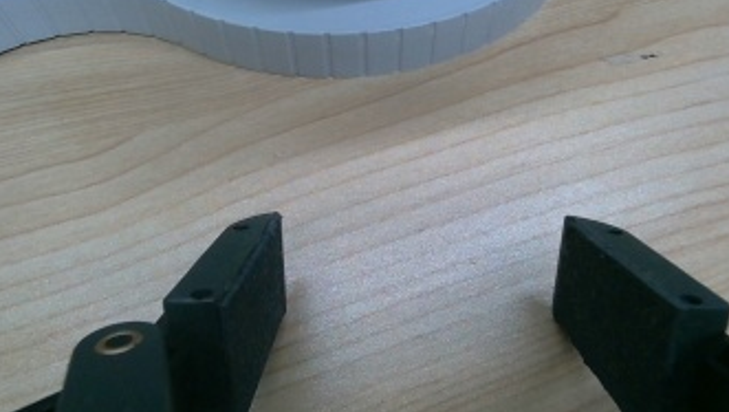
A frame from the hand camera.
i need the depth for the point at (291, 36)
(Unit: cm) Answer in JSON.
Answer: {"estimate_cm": 13.4}
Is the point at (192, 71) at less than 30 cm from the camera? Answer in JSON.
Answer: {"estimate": true}
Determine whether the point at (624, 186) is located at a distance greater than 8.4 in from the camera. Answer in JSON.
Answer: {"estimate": false}
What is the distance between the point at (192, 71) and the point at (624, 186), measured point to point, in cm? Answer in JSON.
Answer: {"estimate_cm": 12.6}
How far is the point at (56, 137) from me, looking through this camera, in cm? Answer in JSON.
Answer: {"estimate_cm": 13.3}
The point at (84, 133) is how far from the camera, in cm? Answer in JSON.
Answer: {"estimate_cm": 13.3}
